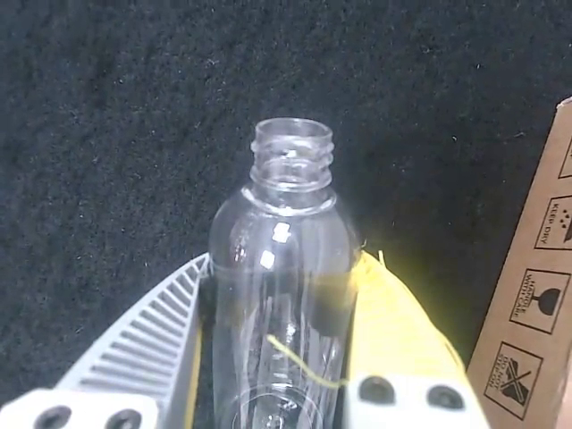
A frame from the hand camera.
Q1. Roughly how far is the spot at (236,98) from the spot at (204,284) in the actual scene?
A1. 9 cm

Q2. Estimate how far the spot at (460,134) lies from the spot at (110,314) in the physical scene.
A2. 17 cm

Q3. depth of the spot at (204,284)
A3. 11 cm

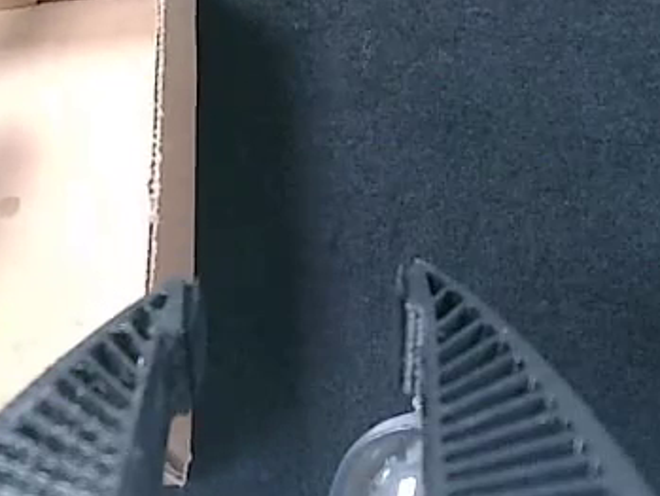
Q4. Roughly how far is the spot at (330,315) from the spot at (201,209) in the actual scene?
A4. 5 cm

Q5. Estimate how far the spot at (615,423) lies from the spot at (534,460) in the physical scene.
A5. 11 cm

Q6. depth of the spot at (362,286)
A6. 21 cm

